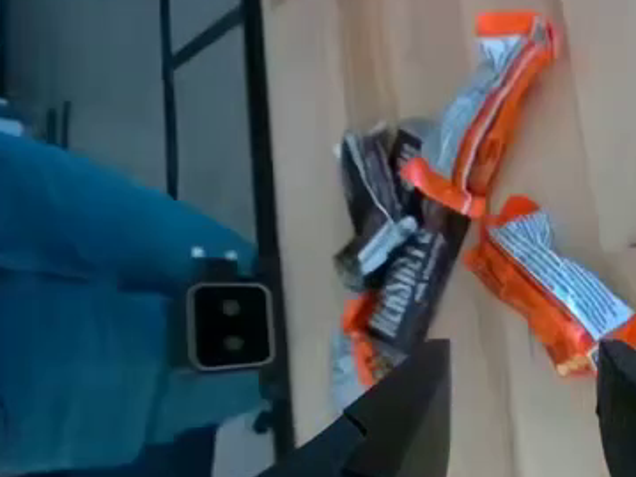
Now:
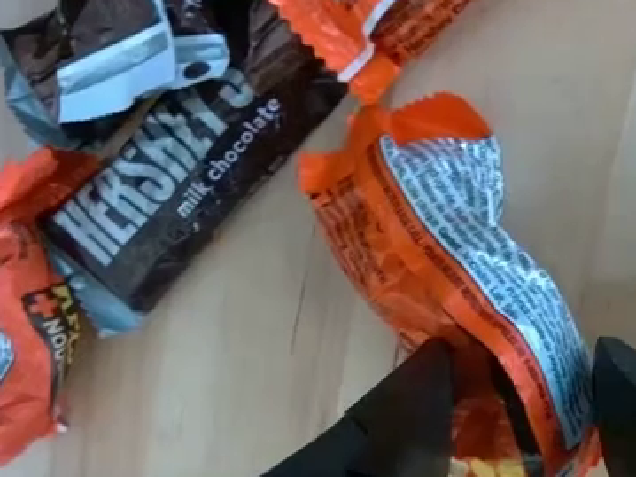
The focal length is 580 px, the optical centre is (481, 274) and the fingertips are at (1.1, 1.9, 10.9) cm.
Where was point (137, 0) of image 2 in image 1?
[378, 215]
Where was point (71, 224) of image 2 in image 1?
[375, 322]
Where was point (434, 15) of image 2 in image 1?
[491, 165]
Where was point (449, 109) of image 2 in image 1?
[515, 203]
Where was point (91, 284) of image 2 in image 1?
[389, 349]
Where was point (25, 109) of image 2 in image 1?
[349, 283]
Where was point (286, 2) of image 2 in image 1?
[432, 193]
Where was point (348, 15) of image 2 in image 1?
[455, 185]
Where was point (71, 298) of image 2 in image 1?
[383, 358]
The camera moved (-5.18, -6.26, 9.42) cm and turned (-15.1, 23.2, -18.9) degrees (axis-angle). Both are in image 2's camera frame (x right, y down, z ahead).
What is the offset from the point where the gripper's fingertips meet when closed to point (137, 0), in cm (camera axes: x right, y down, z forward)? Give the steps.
In image 1: (378, 215)
Lens distortion: small
Corrected for the turn = (378, 215) rotated by (15.1, -23.2, 18.9) degrees = (146, -57)
Parallax in y = -57 − 0 = -57 px
Pixels from centre = -57 − 274 = -331 px
Depth = (focal length × move down − pixels from centre × move ahead) / parallax = (580 × (-6.26) − (-331) × 9.42) / (-57) = (-3630.8 − (-3118.02)) / (-57) = -512.78 / (-57) = 9.0 cm
Right of the camera = (x − centre x) × depth / focal length = (137 − 481) × 9.0 / 580 = -5.3 cm
Down from the camera = (y − centre y) × depth / focal length = (0 − 274) × 9.0 / 580 = -4.3 cm
Offset = (right, down, depth) − fingertips = (-5.3, -4.3, 9.0) − (1.1, 1.9, 10.9) = (-6.4, -6.2, -1.9) cm
Between the fingers? no
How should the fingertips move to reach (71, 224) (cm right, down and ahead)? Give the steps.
In image 1: (375, 322)
Lens distortion: small
Corrected for the turn = (375, 322) rotated by (15.1, -23.2, 18.9) degrees = (109, 73)
Parallax in y = 73 − 224 = -151 px
Pixels from centre = 73 − 274 = -201 px
Depth = (focal length × move down − pixels from centre × move ahead) / parallax = (580 × (-6.26) − (-201) × 9.42) / (-151) = (-3630.8 − (-1893.42)) / (-151) = -1737.38 / (-151) = 11.5 cm
Right of the camera ≈ -8.3 cm
Down from the camera ≈ -1.0 cm
Offset = (right, down, depth) − fingertips = (-8.3, -1.0, 11.5) − (1.1, 1.9, 10.9) = (-9.4, -2.9, 0.6) cm
Between the fingers? no
